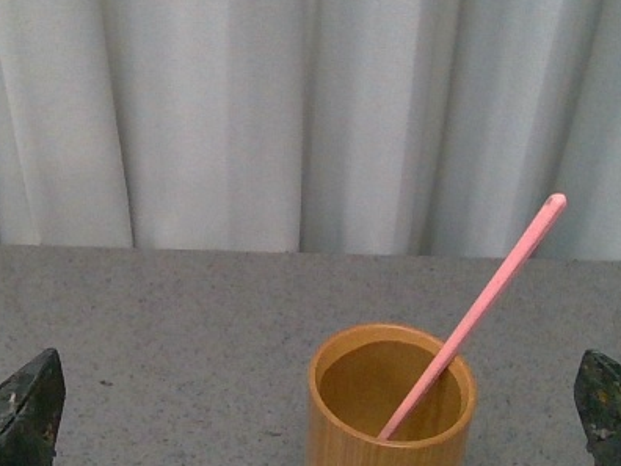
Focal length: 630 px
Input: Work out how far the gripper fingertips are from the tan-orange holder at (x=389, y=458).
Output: 20.6 cm
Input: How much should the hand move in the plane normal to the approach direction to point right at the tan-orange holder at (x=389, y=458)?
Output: right 5.2 cm / down 16.3 cm
